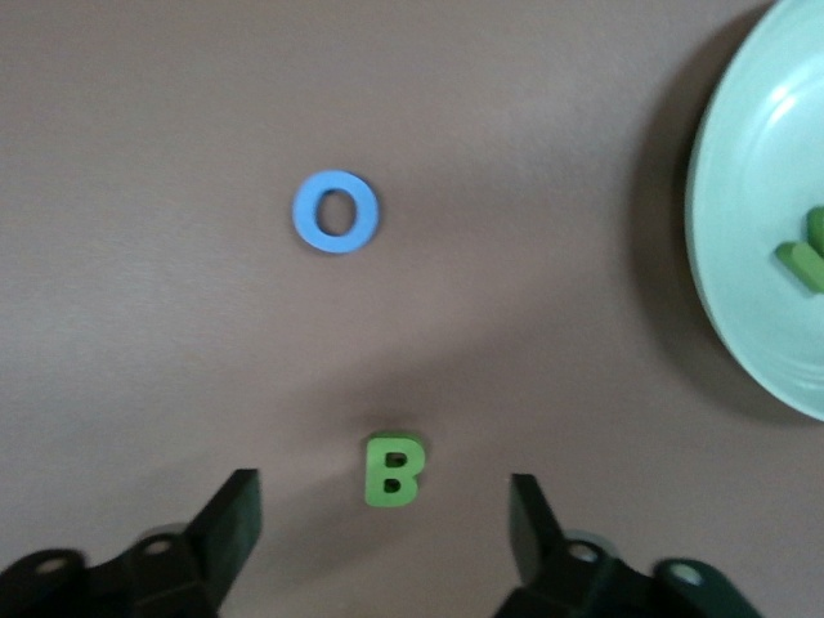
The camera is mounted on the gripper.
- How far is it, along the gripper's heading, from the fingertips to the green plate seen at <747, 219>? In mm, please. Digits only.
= 67
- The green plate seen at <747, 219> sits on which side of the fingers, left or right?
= right
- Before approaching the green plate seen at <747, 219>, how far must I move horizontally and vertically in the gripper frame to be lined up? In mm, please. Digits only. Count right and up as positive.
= (159, 99)
